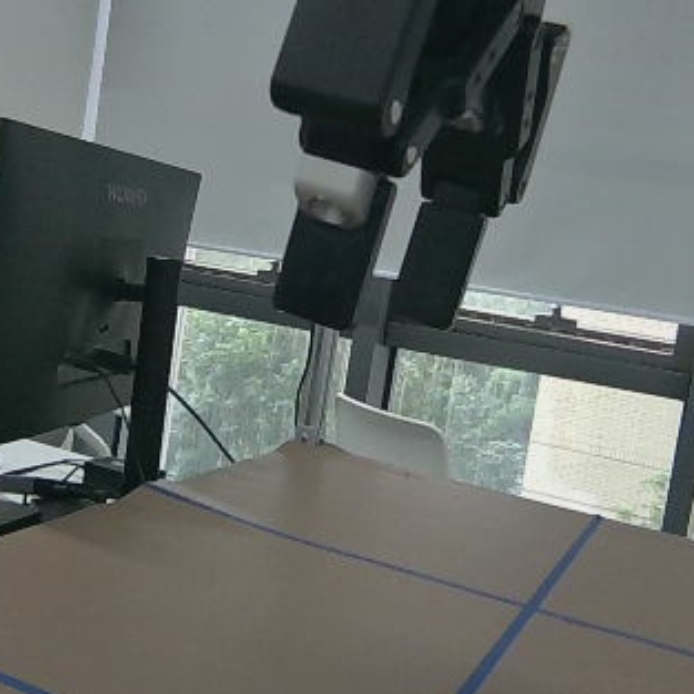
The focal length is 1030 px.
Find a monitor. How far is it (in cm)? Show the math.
Position in the image: (63, 333)
Endpoints: (51, 428), (101, 144)
Size in the image = sqrt((101 - 51)^2 + (428 - 144)^2) = 288 px
Real size ≈ 31.4 cm
Depth = focal length * real size / size in the image = 1030 * 31.4 / 288 = 112.3 cm
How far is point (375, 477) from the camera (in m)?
1.254
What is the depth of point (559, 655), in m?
0.781
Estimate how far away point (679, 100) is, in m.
2.341
